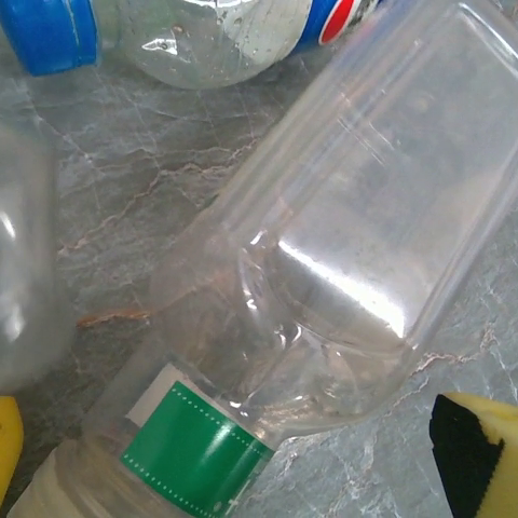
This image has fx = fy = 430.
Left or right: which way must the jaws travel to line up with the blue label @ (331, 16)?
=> right
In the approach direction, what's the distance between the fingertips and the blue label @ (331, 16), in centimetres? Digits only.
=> 7.8
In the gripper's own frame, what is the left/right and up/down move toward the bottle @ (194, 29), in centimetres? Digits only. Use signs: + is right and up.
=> [-0.8, 7.8]
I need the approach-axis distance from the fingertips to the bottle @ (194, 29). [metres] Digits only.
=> 0.060
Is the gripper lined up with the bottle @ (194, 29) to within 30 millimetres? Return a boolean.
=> False
